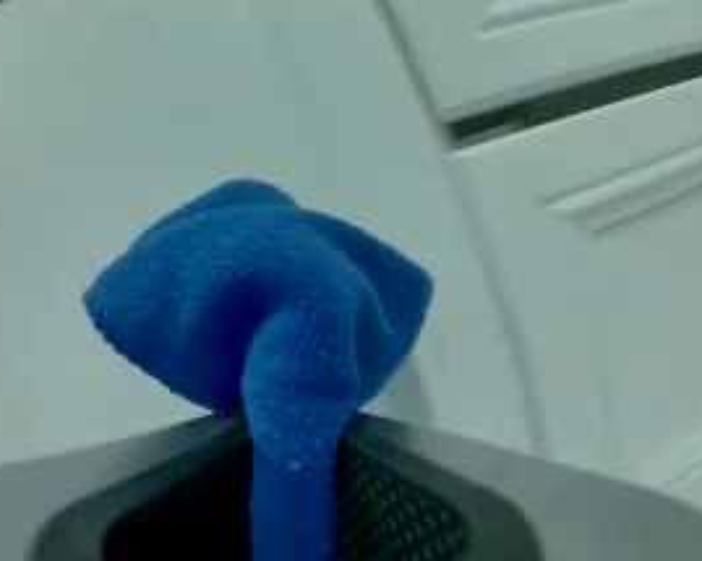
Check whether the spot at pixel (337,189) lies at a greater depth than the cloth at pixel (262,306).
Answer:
Yep.
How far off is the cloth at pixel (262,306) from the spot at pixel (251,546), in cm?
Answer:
About 6.4 centimeters.
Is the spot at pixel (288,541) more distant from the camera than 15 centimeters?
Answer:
Nope.
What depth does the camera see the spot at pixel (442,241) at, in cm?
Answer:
About 16.0 centimeters.
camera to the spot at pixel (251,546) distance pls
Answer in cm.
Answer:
About 9.3 centimeters.
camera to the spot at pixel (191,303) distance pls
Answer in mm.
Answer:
About 86 millimeters.
